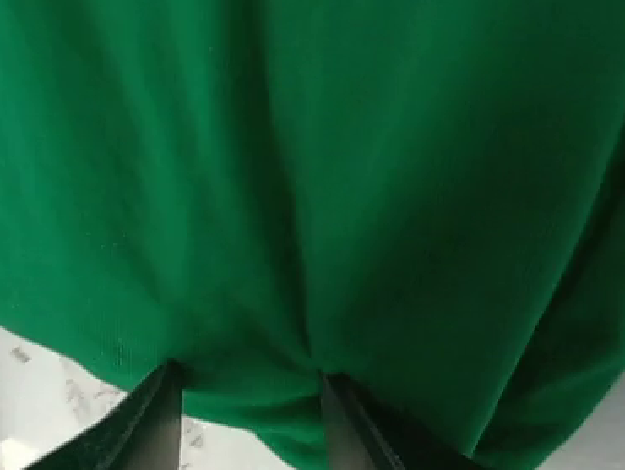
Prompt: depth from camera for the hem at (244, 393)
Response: Approximately 149 millimeters.

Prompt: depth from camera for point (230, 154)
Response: Approximately 133 millimeters.

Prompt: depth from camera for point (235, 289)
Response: Approximately 143 millimeters.

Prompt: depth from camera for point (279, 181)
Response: Approximately 135 millimeters.

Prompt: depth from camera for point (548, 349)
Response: Approximately 122 millimeters.

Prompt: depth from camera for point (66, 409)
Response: Approximately 249 millimeters.

